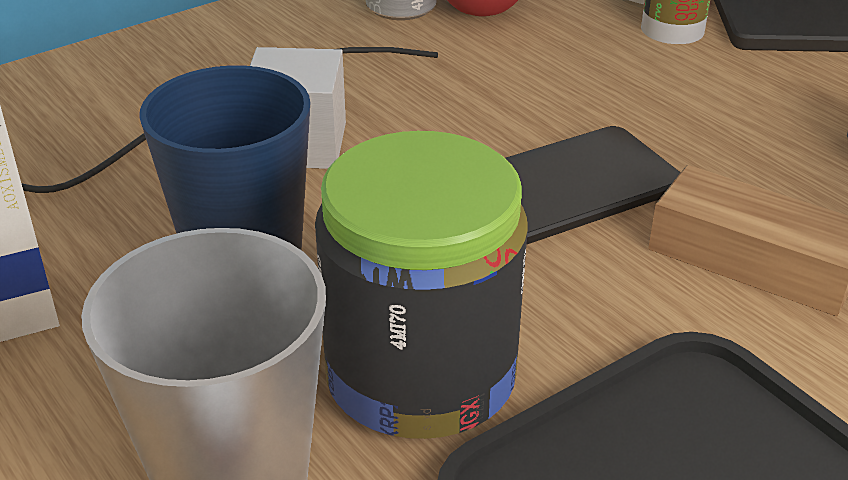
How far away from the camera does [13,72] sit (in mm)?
739

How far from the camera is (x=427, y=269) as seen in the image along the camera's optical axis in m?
0.42

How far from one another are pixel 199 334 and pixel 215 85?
0.14m

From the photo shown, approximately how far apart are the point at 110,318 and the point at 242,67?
0.17 metres

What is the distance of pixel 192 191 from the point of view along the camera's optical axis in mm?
491

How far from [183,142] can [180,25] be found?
28.7cm

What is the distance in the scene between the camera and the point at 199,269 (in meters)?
0.44

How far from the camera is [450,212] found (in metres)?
0.43

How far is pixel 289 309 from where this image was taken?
0.43 meters

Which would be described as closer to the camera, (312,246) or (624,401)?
(624,401)

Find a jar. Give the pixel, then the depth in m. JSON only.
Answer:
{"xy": [421, 282], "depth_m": 0.421}

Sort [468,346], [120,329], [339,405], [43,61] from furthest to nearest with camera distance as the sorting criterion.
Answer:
[43,61]
[339,405]
[468,346]
[120,329]

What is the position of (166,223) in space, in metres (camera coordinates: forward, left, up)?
(0.605, 0.143, 0.009)

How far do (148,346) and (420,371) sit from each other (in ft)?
0.36

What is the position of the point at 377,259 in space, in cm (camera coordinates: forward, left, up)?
(42.1, 1.8, -0.8)

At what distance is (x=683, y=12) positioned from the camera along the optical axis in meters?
0.76

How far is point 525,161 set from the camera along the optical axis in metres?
0.64

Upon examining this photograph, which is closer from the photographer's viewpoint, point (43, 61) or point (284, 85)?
point (284, 85)
